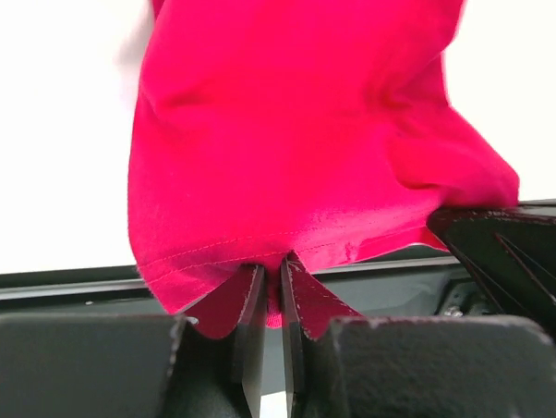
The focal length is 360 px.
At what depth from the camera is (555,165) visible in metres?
0.315

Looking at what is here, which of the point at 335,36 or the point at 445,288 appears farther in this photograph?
the point at 445,288

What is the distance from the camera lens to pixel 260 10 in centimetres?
15.9

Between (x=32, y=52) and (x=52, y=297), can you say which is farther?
(x=52, y=297)

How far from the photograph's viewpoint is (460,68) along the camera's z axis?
23.4 centimetres

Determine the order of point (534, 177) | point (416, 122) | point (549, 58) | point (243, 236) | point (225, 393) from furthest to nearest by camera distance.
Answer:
point (534, 177)
point (549, 58)
point (416, 122)
point (243, 236)
point (225, 393)

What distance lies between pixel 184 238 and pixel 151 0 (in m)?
0.111

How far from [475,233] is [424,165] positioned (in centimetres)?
4.1

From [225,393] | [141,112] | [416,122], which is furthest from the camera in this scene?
[416,122]

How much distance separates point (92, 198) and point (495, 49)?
10.54 inches

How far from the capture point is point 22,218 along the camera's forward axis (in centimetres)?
19.3

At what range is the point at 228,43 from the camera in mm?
161

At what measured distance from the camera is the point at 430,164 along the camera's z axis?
183 millimetres

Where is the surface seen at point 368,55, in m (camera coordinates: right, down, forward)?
(0.046, -0.078, 0.184)

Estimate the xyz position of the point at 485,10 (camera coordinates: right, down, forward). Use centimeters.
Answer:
(12.7, -12.1, 22.0)

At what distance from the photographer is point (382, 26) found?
180 millimetres

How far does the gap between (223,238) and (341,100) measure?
102 mm

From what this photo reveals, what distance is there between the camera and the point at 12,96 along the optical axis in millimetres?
165

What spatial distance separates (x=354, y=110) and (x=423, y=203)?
0.199 ft

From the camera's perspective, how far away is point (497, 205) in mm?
181

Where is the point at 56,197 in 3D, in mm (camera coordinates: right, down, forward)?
(-121, -6, 194)

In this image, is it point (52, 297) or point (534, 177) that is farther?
point (534, 177)

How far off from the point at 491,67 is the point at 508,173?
0.333ft
